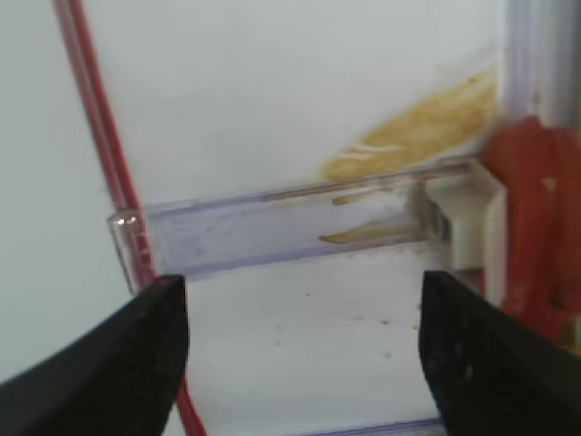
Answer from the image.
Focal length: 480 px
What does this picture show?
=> It shows two dark gripper fingers over a pale surface with a clear strip, a thin red strip, a small white block-like piece and some red and yellow items at the right.
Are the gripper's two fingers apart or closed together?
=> Apart, with a wide gap
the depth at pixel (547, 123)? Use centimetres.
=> Along the camera's viewing axis, pixel (547, 123) is 19.0 centimeters out.
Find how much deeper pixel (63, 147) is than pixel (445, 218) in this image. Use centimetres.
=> In this image, pixel (63, 147) is behind pixel (445, 218) by roughly 3.5 centimeters.
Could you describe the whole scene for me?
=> A blurry close-up shows a pale white surface with a clear or pale lavender strip running across it and a thin red strip down the left side. On the right are a small white block-like piece and some red and yellow items, with a tan, elongated shape above the strip. Two dark gripper fingers reach in from the bottom corners.
